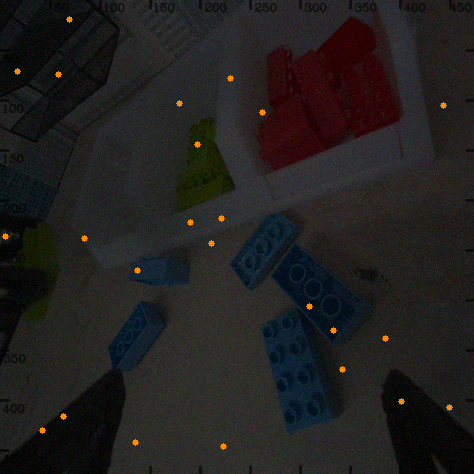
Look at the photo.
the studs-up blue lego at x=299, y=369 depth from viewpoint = 16.6 centimeters
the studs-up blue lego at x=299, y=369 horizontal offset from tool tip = Right 2.9 centimeters
